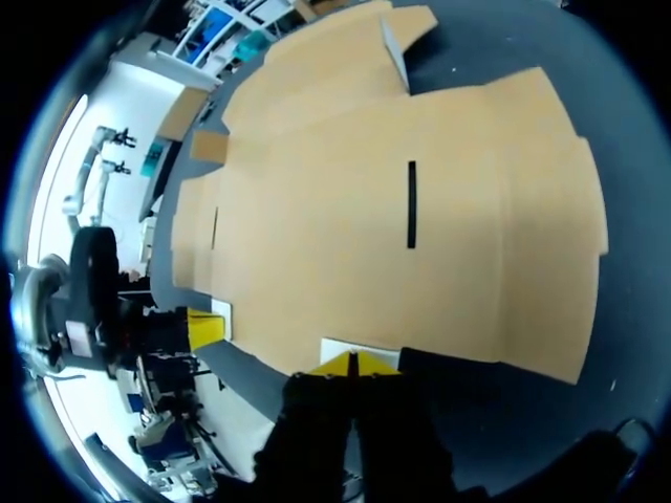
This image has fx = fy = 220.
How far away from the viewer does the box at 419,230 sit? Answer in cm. 9.8
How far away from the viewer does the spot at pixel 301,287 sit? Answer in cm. 12.9
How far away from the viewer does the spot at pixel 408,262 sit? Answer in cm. 9.9
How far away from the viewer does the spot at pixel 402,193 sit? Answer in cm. 10.5
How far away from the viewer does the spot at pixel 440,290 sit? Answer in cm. 9.0
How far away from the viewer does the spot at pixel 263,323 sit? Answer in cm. 14.5
